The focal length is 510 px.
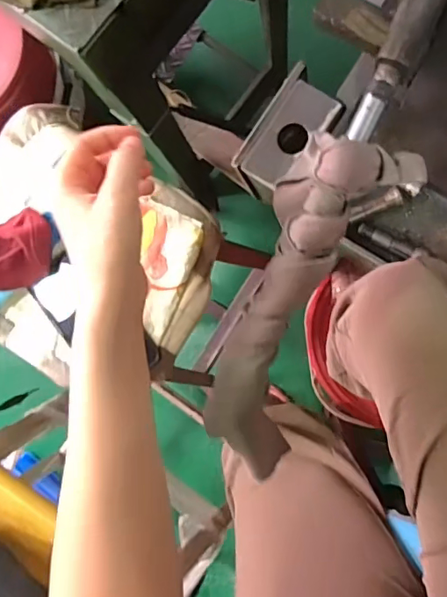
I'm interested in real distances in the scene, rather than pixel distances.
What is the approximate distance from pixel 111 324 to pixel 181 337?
10.83 inches

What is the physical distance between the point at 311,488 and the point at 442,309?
259mm

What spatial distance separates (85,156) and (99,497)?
0.204m

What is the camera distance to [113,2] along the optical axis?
0.561 m

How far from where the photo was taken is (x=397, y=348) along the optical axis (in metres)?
0.402

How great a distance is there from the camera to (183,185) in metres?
1.162

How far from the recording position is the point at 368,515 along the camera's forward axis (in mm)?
512

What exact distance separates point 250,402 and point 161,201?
0.311 metres

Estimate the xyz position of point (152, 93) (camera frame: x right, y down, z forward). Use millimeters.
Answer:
(-104, -301, 747)

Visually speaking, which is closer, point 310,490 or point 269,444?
point 269,444

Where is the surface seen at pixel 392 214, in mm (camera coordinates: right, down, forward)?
(180, -89, 530)

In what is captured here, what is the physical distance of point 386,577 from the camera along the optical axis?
451mm

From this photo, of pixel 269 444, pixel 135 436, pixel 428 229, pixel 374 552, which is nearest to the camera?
pixel 135 436

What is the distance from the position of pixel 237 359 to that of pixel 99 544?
5.04 inches

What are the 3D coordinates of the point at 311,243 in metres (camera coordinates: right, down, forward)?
(0.056, -0.035, 0.319)

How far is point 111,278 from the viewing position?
0.991 ft

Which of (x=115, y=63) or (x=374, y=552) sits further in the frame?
(x=115, y=63)

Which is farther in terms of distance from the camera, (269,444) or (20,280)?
(20,280)

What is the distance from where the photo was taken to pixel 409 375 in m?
0.390

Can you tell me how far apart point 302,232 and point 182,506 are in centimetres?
55.8

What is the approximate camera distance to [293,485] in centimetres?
55.0

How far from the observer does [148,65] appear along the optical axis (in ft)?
2.287

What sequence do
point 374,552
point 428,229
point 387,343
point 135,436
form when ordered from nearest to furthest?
point 135,436, point 387,343, point 374,552, point 428,229
